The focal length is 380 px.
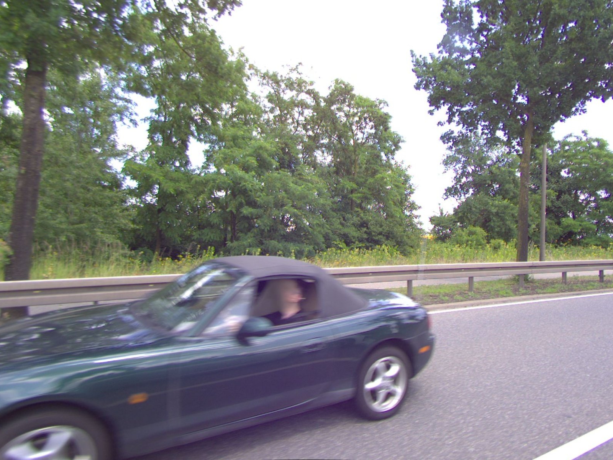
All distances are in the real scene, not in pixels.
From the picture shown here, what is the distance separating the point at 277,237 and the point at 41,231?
8.78 meters

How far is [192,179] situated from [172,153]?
202 cm

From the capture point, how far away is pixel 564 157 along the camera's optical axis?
34943 mm

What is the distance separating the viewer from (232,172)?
1666 centimetres

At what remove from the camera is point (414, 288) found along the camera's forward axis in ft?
11.0

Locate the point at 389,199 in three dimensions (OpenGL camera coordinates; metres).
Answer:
(5.82, 2.03, -26.44)

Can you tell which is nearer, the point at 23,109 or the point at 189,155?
the point at 23,109

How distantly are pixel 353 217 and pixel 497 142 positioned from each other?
1231 cm

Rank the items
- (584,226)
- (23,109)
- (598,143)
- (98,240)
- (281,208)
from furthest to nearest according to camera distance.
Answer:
(598,143) → (584,226) → (281,208) → (98,240) → (23,109)

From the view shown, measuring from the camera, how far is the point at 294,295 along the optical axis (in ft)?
13.6

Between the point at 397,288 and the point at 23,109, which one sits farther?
the point at 23,109

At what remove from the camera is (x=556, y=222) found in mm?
34300

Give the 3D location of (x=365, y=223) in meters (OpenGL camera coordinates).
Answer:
(3.69, 0.37, -23.45)

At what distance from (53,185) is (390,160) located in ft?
63.9

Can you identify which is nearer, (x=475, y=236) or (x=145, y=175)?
(x=145, y=175)

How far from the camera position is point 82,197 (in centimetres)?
1308

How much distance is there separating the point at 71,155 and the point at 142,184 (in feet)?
19.9

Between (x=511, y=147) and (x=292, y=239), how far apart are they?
9574 millimetres

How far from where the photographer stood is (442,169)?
3276 centimetres

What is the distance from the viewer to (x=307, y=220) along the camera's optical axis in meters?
16.6

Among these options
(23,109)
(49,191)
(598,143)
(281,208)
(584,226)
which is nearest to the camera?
(23,109)

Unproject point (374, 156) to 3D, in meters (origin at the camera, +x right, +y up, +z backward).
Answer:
(4.42, 4.51, -24.32)

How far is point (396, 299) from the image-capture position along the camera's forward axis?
3.50 meters
